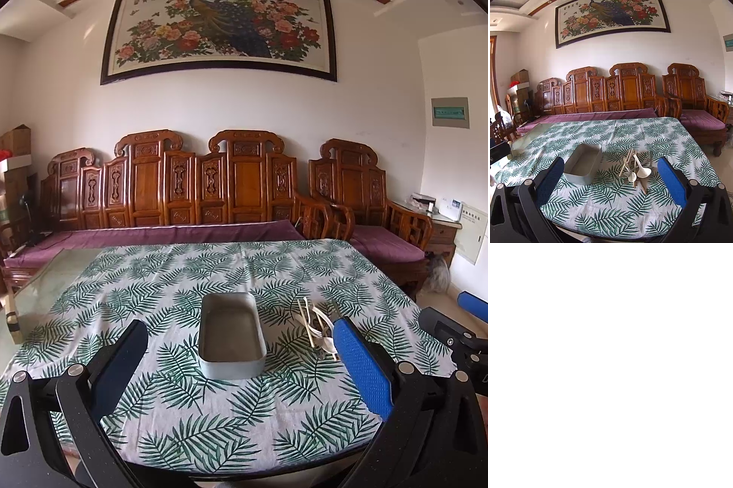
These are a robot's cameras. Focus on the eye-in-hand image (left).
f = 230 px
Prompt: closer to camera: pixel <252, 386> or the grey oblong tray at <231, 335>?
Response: pixel <252, 386>

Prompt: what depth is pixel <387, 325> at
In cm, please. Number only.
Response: 48.6

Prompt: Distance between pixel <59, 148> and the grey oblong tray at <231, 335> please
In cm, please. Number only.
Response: 200.2

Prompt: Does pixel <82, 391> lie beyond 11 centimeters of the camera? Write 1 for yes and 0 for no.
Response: 0

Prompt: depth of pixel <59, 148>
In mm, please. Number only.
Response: 1337

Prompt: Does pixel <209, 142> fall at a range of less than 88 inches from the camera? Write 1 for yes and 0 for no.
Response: 1

